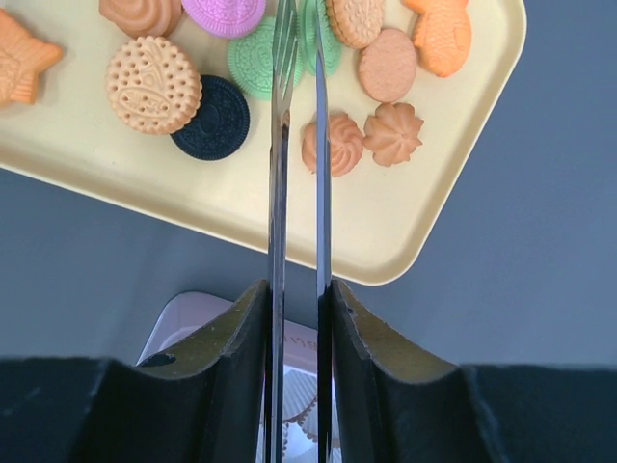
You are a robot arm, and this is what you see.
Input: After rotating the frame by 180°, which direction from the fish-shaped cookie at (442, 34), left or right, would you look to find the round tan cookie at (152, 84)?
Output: right
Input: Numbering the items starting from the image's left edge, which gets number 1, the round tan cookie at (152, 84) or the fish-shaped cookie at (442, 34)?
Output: the round tan cookie
